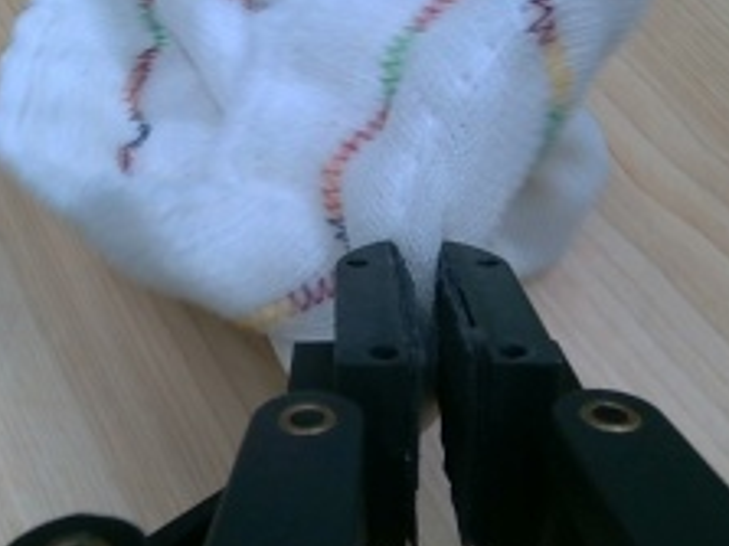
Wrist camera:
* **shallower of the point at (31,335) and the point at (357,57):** the point at (357,57)
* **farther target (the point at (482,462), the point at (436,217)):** the point at (436,217)
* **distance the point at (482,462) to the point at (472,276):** 27 mm
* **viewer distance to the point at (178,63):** 165 mm
